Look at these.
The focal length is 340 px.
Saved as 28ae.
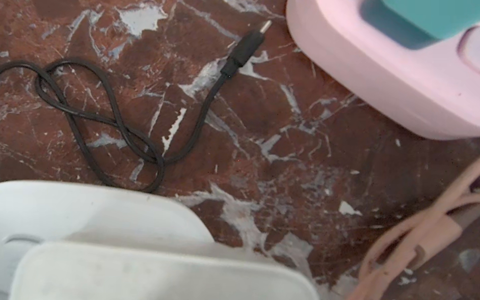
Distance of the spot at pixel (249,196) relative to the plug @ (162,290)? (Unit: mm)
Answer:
~98 mm
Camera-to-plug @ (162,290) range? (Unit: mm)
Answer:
The plug @ (162,290) sits about 61 mm away.
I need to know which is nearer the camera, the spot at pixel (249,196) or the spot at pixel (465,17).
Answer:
It's the spot at pixel (465,17).
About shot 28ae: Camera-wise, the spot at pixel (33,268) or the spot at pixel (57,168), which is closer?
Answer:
The spot at pixel (33,268), it seems.
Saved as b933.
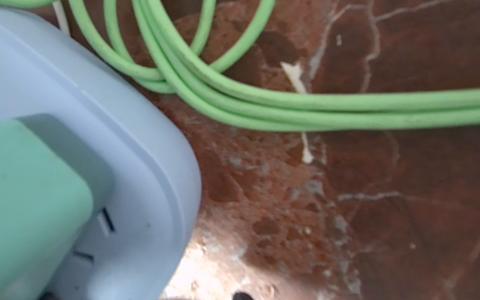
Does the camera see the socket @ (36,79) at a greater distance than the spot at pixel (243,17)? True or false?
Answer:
False
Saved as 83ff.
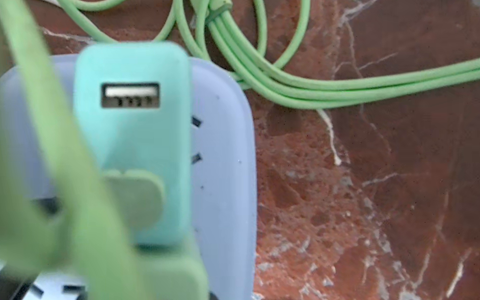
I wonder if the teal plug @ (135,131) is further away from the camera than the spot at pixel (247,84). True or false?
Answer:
False
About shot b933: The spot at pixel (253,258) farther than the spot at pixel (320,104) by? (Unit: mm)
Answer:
21 mm more distance.
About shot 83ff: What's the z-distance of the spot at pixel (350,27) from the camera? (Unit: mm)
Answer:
Roughly 160 mm.
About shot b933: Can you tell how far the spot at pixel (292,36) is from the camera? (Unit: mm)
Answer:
Around 98 mm.
